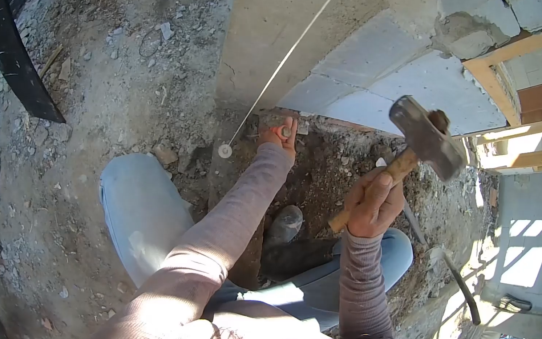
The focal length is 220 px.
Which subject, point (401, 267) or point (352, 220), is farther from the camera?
point (401, 267)

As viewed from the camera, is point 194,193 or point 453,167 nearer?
point 453,167

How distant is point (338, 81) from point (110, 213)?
0.460m

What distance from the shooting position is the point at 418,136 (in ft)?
0.671

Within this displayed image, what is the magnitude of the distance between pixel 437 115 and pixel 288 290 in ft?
1.561

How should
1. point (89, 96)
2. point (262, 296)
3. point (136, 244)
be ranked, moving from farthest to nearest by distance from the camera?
point (89, 96)
point (262, 296)
point (136, 244)

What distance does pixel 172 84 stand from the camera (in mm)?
635

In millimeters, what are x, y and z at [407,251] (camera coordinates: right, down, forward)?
(305, 183, 409)

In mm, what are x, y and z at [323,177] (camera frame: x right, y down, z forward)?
(174, 27, 725)

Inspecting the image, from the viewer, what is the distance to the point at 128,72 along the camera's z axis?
609 millimetres

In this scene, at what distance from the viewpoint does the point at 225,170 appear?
572mm

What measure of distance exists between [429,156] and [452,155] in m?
0.029

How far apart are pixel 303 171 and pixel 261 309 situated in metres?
0.483

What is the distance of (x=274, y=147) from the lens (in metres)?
0.462

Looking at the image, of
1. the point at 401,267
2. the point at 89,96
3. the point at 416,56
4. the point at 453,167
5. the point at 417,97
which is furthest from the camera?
the point at 89,96

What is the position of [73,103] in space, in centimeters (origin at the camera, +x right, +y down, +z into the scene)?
(-73.9, -24.4, 56.1)

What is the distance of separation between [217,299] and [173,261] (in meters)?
0.148

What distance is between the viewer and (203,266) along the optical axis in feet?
1.063

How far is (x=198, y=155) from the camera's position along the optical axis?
68.9 centimetres

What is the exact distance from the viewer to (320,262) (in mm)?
520

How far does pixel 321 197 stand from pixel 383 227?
45.5 centimetres

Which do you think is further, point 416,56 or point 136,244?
point 136,244

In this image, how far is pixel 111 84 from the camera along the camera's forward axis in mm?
592
